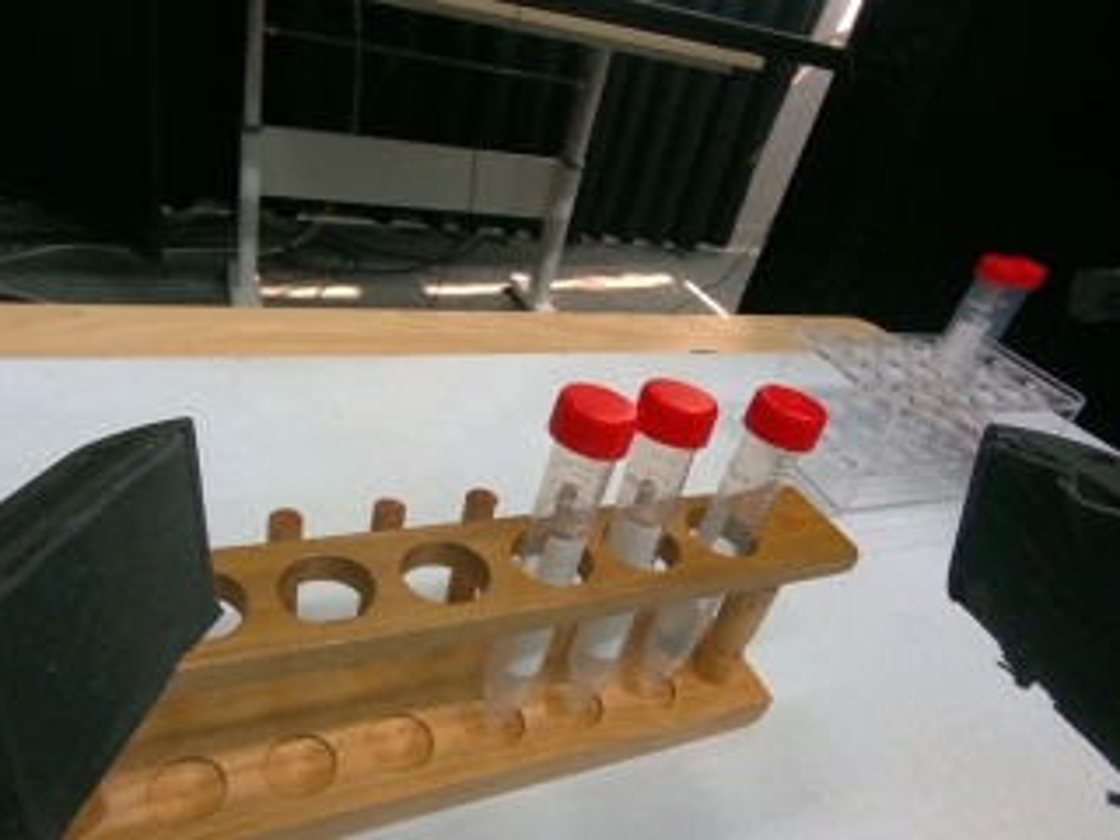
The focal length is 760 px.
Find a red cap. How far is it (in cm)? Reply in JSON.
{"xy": [782, 414], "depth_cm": 20.7}
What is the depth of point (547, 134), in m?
2.28
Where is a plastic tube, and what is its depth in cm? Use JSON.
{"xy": [593, 421], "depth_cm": 18.0}
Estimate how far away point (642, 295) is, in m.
2.30
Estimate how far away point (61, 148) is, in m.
1.59
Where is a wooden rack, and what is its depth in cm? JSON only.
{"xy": [313, 736], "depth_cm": 22.3}
